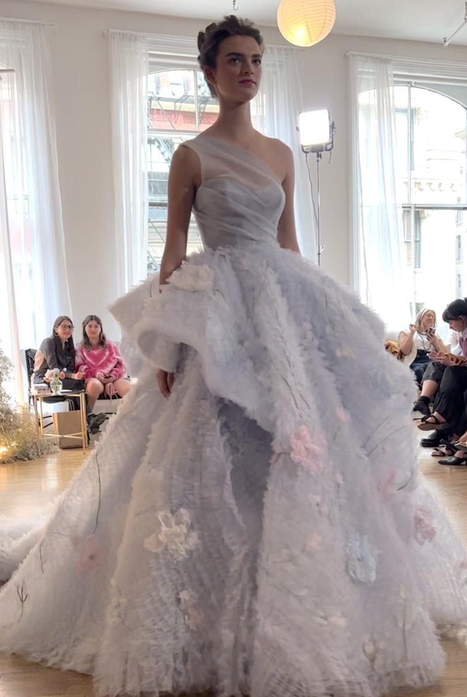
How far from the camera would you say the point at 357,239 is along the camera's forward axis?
7.04m

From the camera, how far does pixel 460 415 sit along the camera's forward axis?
14.0 ft

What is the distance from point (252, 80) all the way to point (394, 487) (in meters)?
1.07

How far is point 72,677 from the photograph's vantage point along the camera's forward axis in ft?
5.05

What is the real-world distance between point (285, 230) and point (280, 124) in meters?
5.30

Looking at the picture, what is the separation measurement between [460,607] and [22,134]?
5.63m

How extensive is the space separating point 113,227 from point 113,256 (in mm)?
278

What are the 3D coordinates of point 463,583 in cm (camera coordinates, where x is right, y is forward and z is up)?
(58, 166, -59)

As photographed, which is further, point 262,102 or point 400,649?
point 262,102

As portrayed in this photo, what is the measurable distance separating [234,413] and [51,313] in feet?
16.1

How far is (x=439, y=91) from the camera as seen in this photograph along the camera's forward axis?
24.9 ft

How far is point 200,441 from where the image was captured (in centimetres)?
145

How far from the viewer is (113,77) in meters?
6.25

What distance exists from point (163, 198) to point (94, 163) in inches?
32.4

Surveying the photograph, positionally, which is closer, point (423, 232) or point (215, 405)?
point (215, 405)

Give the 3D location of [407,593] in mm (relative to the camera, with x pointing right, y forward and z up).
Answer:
(371, 1404, -521)

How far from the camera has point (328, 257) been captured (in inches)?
278

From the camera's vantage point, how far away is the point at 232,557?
1.41 m

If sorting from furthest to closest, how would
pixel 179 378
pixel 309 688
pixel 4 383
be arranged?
pixel 4 383
pixel 179 378
pixel 309 688

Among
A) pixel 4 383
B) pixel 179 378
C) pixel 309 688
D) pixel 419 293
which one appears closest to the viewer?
pixel 309 688

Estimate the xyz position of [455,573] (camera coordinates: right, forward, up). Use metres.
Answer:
(0.56, 1.66, -0.56)

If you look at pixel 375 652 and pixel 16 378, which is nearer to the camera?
pixel 375 652

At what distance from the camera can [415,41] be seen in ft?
23.7
